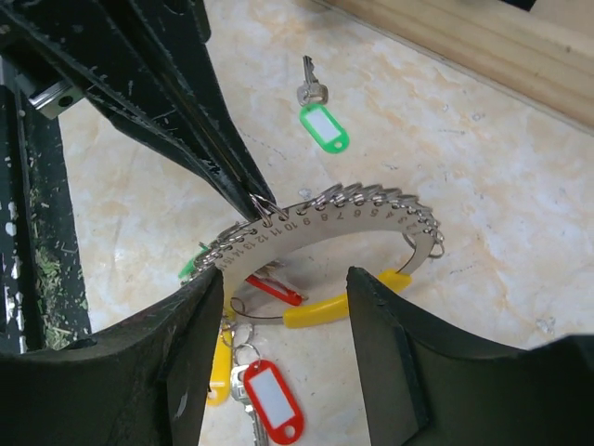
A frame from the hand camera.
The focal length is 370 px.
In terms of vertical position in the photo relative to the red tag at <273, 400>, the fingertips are further up.
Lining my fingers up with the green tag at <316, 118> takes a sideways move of 2.0 cm right.
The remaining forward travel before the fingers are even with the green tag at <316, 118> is 16.5 cm.
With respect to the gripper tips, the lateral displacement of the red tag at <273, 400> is 1.0 cm left.
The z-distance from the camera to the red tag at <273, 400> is 21.1 cm.
